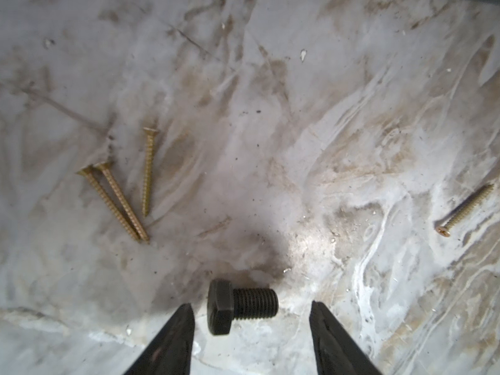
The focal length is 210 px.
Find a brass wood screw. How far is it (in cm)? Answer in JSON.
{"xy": [481, 194], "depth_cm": 12.1}
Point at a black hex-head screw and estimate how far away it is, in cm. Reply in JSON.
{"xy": [231, 303], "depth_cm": 9.5}
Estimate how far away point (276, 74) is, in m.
0.096
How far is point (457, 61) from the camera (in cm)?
10.6
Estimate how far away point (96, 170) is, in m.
0.094
